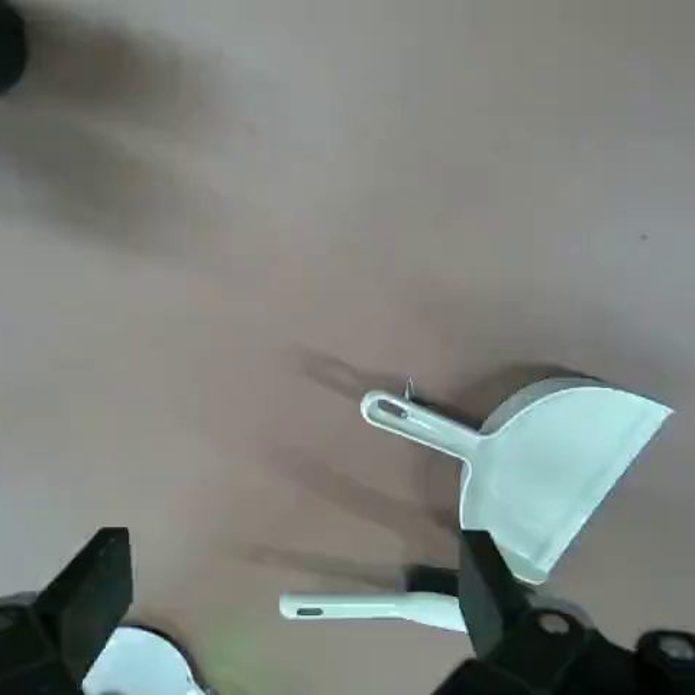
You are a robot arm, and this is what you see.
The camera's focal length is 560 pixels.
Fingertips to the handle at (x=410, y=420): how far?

The Euclidean distance from the gripper fingertips to the handle at (x=410, y=420) is 386 mm.

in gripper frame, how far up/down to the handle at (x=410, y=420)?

For the arm to point straight at the handle at (x=410, y=420), its up/down shift in the end effector's frame is 58 mm down.

